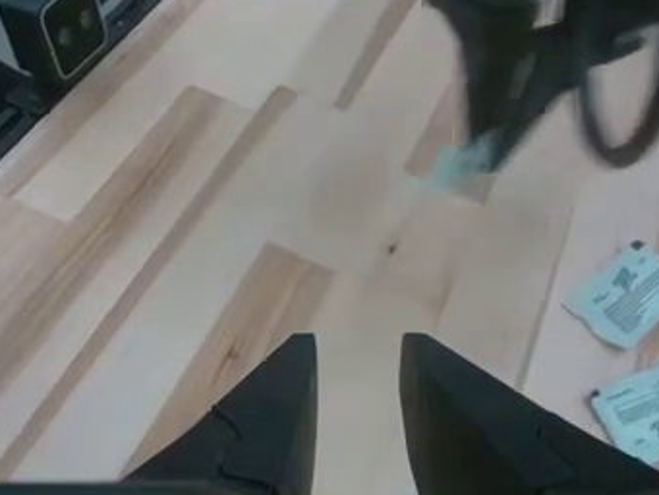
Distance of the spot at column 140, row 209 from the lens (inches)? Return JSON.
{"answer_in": 12.1}
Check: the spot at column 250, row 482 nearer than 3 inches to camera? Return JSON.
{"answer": true}
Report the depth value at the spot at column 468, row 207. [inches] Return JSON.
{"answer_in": 13.0}
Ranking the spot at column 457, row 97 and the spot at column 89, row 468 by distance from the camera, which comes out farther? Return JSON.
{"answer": "spot at column 457, row 97"}
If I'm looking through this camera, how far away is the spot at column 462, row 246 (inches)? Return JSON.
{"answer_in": 12.5}
